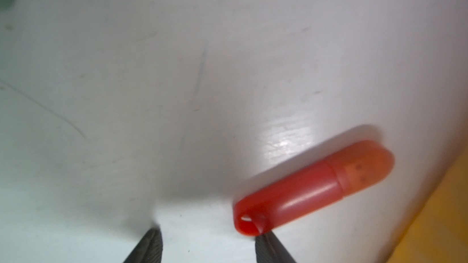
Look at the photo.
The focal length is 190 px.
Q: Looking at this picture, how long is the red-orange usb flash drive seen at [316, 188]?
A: The longest side of the red-orange usb flash drive seen at [316, 188] is approximately 2.5 in.
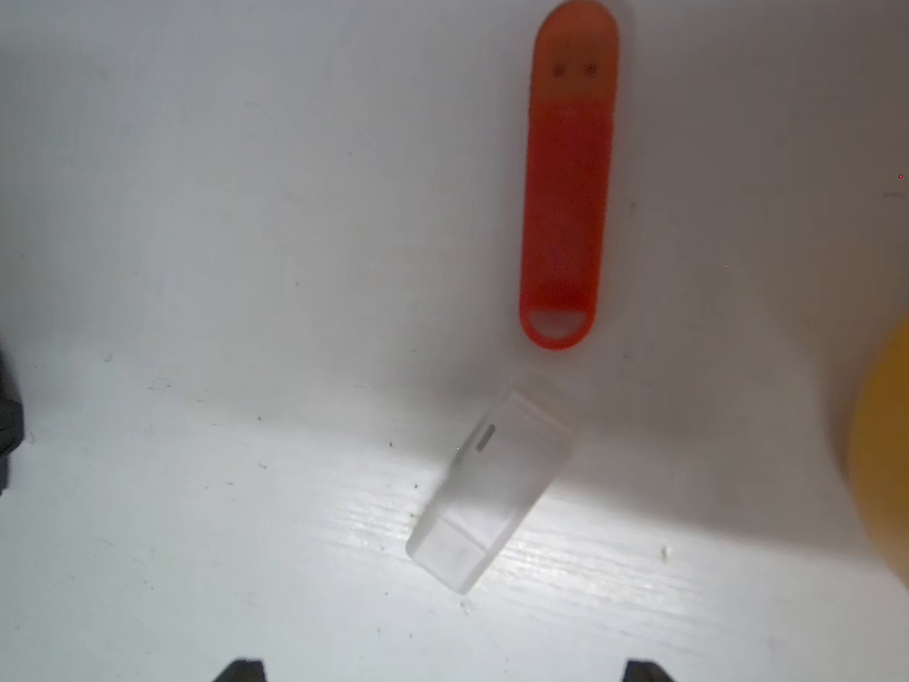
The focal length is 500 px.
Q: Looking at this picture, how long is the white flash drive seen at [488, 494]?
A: The longest side of the white flash drive seen at [488, 494] is approximately 2.3 in.
